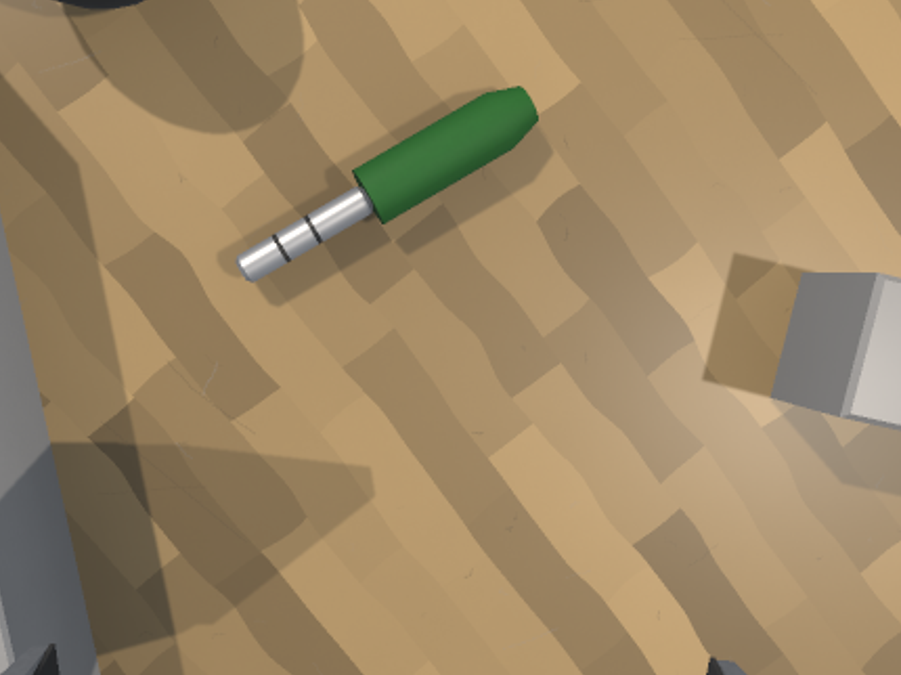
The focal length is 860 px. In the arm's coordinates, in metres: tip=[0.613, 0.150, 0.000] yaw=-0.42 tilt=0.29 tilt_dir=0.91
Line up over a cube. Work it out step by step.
Cube: pixel (860, 351)
Where the gripper would land: (362, 520)
Error right in the picture ~ 0.094 m
Error up in the picture ~ 0.041 m
Picture right, in the arm's axes = (cos(yaw), sin(yaw)) = (cos(-0.42), sin(-0.42)) = (0.913, -0.408)
Picture up, in the arm's axes = (-sin(yaw), cos(yaw)) = (0.408, 0.913)
Move = error right * picture right + error up * picture up = 0.094 * (0.913, -0.408) + 0.041 * (0.408, 0.913) = (0.103, -0.001) m
New position = tip + move = (0.613, 0.150) + (0.103, -0.001) = (0.716, 0.149) m
Distance to move = sqrt(0.103**2 + (-0.001)**2) = 0.103 m
Lined up before moving (within 0.02 m)? 0.103 >= 0.02, so no
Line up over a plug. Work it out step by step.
Plug: pixel (405, 175)
Where the gripper would land: (362, 520)
Error right in the picture ~ 0.007 m
Error up in the picture ~ 0.073 m
Picture right, in the arm's axes = (cos(yaw), sin(yaw)) = (cos(-0.42), sin(-0.42)) = (0.913, -0.408)
Picture up, in the arm's axes = (-sin(yaw), cos(yaw)) = (0.408, 0.913)
Move = error right * picture right + error up * picture up = 0.007 * (0.913, -0.408) + 0.073 * (0.408, 0.913) = (0.036, 0.064) m
New position = tip + move = (0.613, 0.150) + (0.036, 0.064) = (0.649, 0.214) m
Distance to move = sqrt(0.036**2 + 0.064**2) = 0.073 m
Lined up before moving (within 0.02 m)? 0.073 >= 0.02, so no
